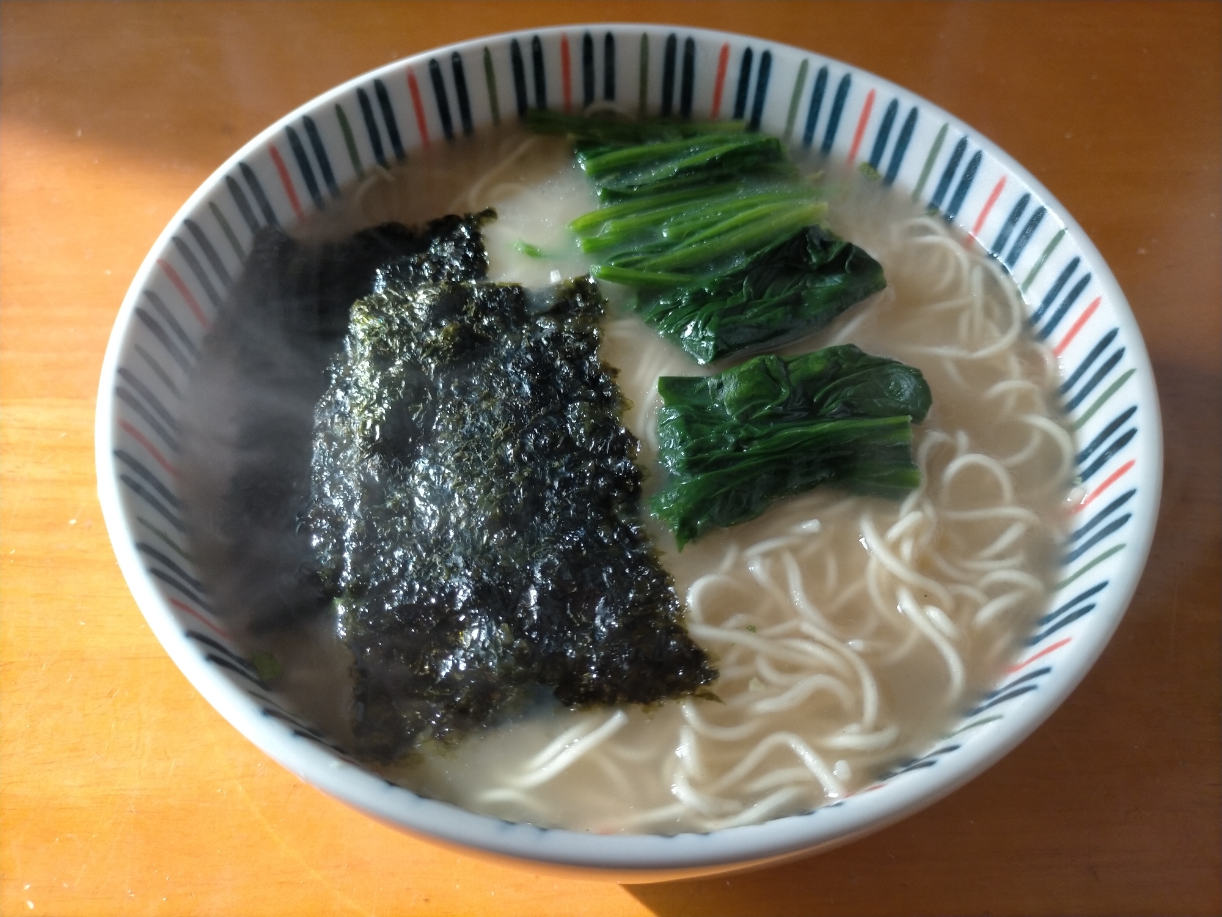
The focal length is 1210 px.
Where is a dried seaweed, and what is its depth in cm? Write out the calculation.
Position in the image: (486, 515)
Opposite edges: (439, 283), (523, 698)
Size in pixels = √((523 − 439)² + (698 − 283)²) = 423 px
Physical size ≈ 7.7 cm
Depth = focal length × physical size ÷ size in pixels = 1210 × 7.7 ÷ 423 = 22.0 cm
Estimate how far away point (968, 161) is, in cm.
25.7
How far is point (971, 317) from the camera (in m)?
0.259
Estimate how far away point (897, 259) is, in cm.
26.8
